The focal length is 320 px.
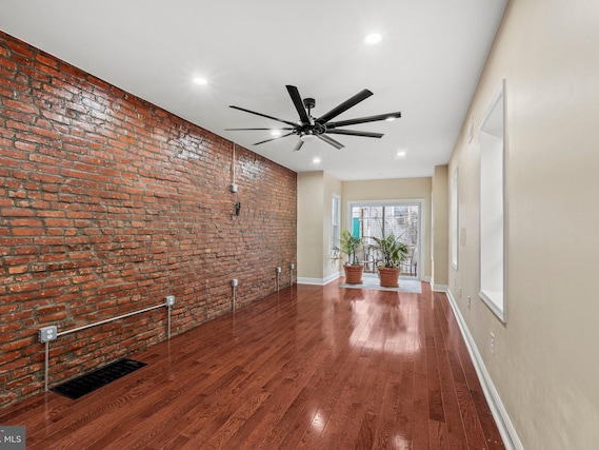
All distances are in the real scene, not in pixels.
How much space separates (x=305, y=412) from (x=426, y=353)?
169cm

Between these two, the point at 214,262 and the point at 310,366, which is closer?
the point at 310,366

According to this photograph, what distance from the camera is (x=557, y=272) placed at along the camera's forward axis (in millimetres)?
1357

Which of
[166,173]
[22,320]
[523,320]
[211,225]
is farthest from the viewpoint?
[211,225]

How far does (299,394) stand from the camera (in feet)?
8.10

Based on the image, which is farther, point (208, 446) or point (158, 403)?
point (158, 403)

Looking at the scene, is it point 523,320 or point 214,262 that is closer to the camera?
point 523,320

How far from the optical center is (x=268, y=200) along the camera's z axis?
6124 mm

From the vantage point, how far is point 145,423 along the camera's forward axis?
207cm

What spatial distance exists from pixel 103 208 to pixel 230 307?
2.55 metres

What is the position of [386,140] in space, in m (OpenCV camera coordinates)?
(1.32, -1.28, 4.85)

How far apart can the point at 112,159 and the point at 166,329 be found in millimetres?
1983

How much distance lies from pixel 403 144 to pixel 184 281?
3854mm

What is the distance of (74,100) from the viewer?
8.76ft

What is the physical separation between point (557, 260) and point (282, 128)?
10.5 feet

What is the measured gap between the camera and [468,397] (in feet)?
8.08

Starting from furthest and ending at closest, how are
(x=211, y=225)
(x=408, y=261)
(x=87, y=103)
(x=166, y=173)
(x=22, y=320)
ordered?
(x=408, y=261)
(x=211, y=225)
(x=166, y=173)
(x=87, y=103)
(x=22, y=320)

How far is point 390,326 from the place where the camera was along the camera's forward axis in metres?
4.26

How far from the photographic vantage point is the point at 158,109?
3566mm

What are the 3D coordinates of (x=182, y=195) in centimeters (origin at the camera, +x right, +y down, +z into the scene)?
(-146, -37, 390)

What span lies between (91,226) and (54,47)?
4.73 ft

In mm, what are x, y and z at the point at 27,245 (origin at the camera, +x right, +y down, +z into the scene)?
(-2055, 152, 2322)

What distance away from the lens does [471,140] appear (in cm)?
351
